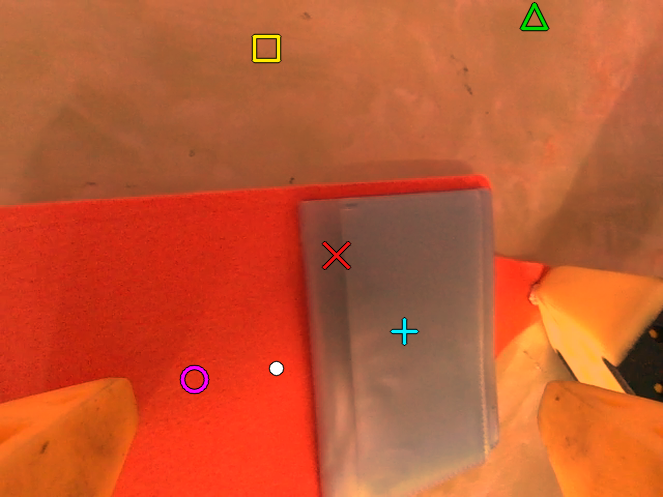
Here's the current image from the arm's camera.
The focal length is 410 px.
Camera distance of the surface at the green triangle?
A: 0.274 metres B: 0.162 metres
B
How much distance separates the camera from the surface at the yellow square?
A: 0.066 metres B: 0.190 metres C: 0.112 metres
C
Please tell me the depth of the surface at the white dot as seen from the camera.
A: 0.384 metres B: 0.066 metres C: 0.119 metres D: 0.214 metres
C
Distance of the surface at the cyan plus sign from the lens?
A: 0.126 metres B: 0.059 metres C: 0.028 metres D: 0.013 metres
A
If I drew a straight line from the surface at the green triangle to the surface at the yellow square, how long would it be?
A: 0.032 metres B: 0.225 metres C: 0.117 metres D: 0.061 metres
C
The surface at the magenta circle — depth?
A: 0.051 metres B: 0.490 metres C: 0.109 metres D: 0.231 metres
C
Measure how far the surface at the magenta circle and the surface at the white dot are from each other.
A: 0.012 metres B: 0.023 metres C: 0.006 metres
B
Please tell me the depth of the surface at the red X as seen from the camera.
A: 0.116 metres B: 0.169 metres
A
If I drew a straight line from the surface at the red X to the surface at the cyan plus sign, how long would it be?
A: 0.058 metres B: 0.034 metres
B
